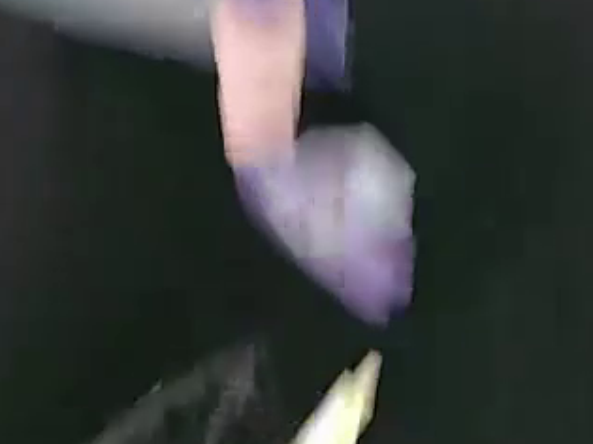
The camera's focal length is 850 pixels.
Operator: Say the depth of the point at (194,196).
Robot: 29.3 cm
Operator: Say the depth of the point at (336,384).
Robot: 27.4 cm
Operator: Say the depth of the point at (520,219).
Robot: 28.9 cm
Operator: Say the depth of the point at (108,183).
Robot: 29.5 cm
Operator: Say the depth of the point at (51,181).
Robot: 29.5 cm
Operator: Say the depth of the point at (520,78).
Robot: 30.5 cm
